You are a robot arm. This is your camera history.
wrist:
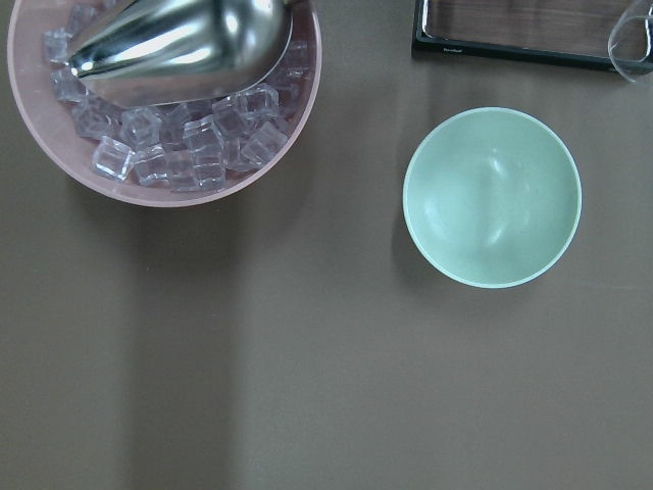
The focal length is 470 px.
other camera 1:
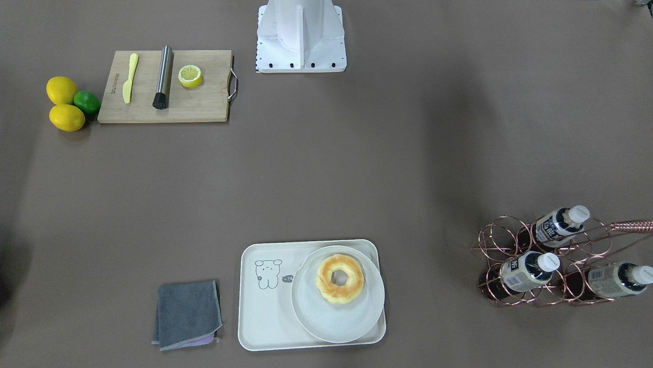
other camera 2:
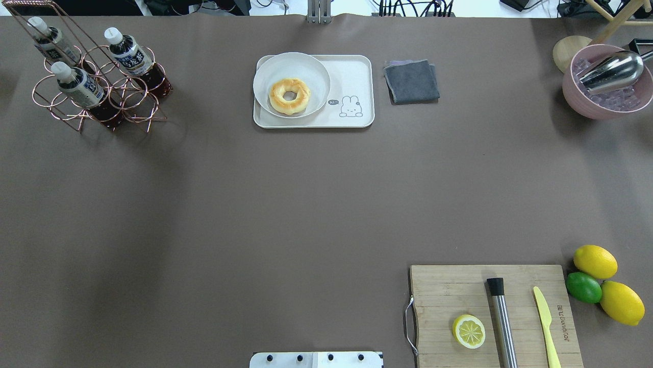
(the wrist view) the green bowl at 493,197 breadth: 137 millimetres.
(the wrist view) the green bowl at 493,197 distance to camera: 402 millimetres.
